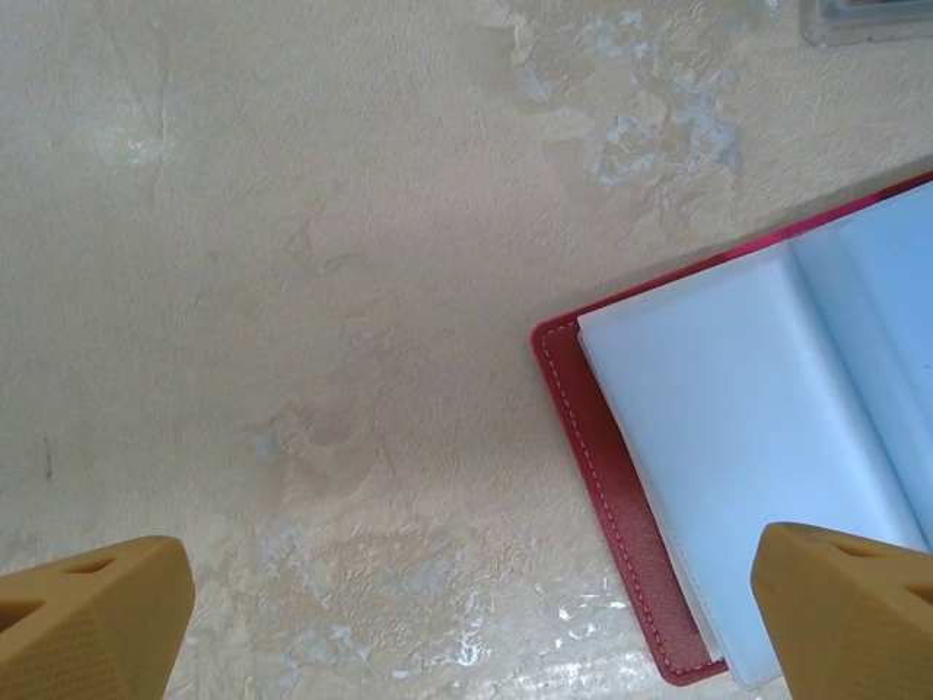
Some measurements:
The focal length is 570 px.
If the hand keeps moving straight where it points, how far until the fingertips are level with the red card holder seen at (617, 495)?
5.6 cm.
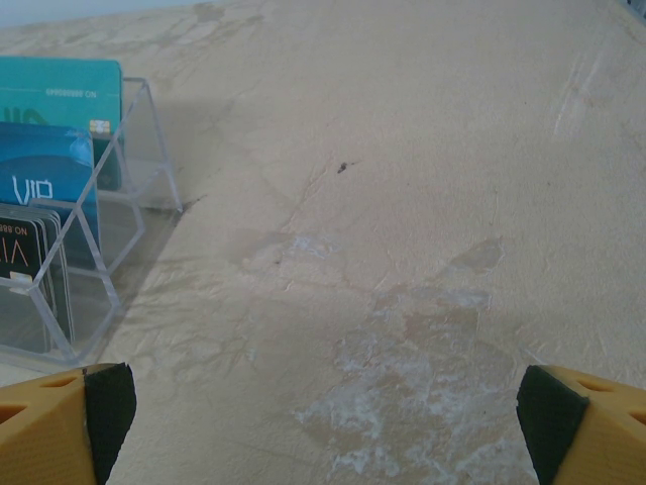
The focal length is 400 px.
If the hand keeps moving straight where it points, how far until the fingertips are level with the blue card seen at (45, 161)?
9.2 cm.
